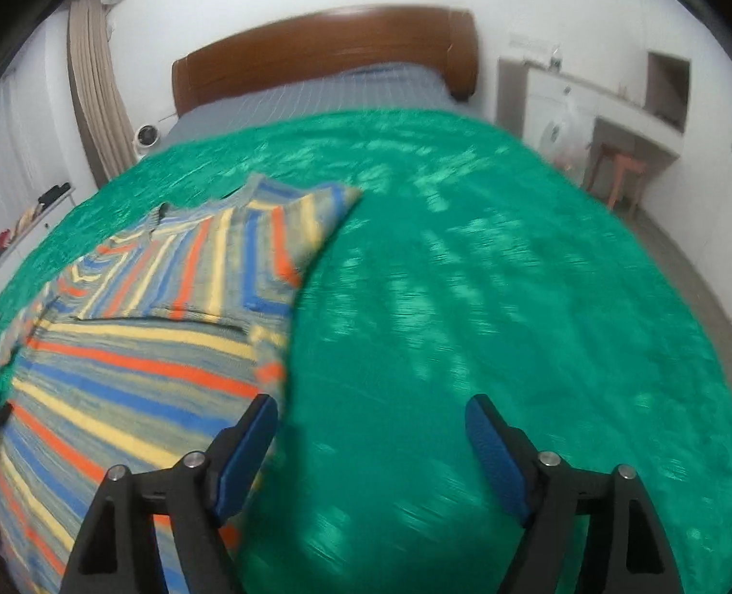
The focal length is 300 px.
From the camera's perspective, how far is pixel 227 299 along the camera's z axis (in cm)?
17.1

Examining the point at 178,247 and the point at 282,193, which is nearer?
the point at 178,247

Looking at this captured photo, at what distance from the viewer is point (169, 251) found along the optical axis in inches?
9.07

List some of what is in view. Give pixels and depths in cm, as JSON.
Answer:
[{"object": "striped sweater", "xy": [139, 326], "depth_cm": 15.8}]

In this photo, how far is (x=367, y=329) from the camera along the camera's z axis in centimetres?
16.2

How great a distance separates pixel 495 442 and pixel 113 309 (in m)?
0.27

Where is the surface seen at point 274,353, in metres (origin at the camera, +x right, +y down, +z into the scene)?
(-0.046, 0.028, 0.143)

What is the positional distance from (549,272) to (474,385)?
10.1 cm

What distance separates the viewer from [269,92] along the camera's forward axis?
1170 mm

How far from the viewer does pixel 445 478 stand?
0.331 feet

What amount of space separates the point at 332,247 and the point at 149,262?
0.572ft

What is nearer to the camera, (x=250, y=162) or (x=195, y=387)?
(x=195, y=387)

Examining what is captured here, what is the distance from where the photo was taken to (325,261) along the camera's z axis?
0.682ft

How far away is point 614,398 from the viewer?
0.10 m

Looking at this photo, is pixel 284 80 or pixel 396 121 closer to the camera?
pixel 396 121

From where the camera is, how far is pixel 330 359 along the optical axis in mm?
150

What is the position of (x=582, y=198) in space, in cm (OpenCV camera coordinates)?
(22.6, -10.9, 24.2)

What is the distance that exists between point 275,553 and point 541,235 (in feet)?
0.84
